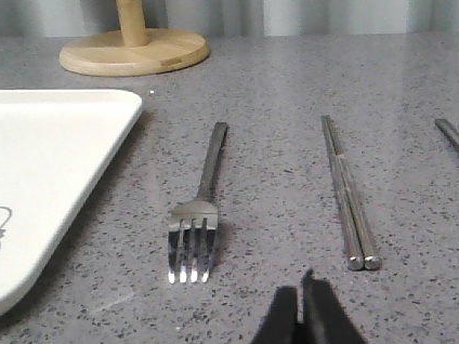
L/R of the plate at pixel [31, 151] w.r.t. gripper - Left
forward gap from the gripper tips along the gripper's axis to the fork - 5.6 inches
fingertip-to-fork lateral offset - 2.1 inches to the left
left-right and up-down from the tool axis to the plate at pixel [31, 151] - 7.1 inches to the left, 1.5 inches down
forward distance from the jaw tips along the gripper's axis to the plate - 9.5 inches
